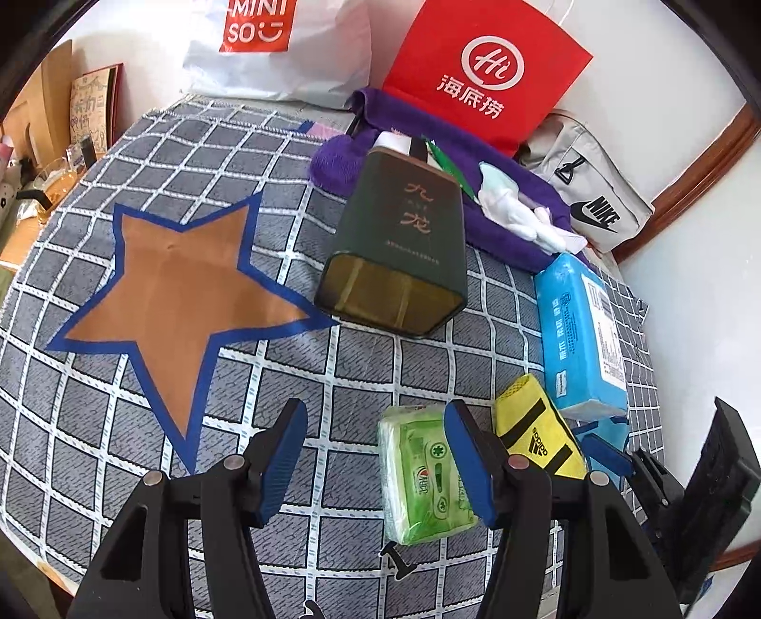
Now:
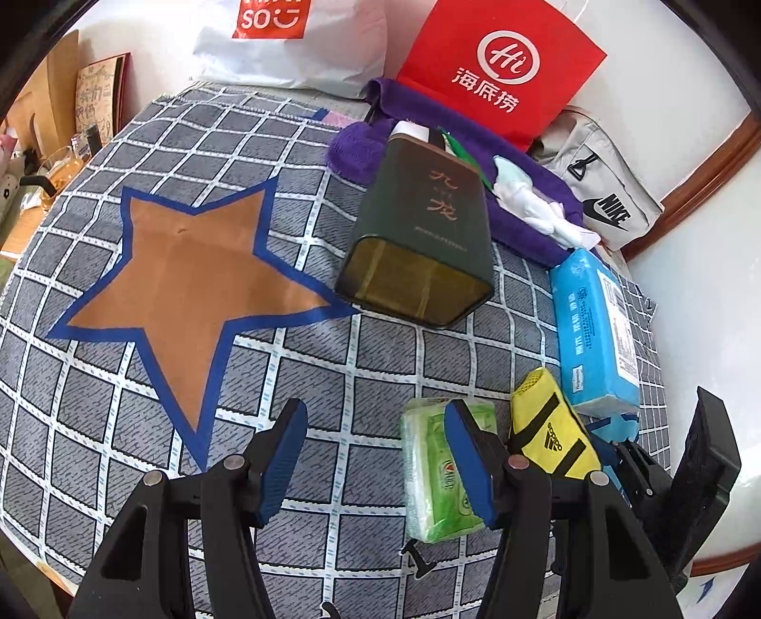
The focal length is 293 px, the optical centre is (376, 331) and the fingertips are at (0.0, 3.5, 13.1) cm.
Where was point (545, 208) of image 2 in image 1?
[528, 214]
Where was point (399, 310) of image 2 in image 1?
[378, 321]
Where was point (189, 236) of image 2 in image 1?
[177, 253]
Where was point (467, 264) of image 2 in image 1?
[439, 276]
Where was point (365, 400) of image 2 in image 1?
[343, 408]
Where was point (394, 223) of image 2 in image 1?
[369, 237]
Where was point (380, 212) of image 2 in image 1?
[358, 226]
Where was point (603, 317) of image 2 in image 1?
[587, 322]
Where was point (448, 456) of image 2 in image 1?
[423, 461]
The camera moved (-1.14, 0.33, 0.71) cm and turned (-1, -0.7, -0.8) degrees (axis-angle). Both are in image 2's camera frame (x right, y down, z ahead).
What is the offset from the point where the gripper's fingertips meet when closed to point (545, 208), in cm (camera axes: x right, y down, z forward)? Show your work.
Same point in image 1: (528, 214)
Lens distortion: too large to triangulate
Depth by eye: about 24.1 cm
Right of the camera: about 17.1 cm
Down from the camera: about -12.4 cm
Offset = (right, down, depth) - fingertips = (17.1, -12.4, 24.1) - (0.0, 3.5, 13.1) = (17.1, -15.9, 11.0) cm
Between the fingers? no
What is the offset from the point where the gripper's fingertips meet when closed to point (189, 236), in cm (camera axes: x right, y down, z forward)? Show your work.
Same point in image 1: (177, 253)
Lens distortion: too large to triangulate
Depth by eye: about 15.3 cm
Right of the camera: about -12.0 cm
Down from the camera: about -6.0 cm
Offset = (right, down, depth) - fingertips = (-12.0, -6.0, 15.3) - (0.0, 3.5, 13.1) = (-12.0, -9.5, 2.2) cm
Between the fingers? no
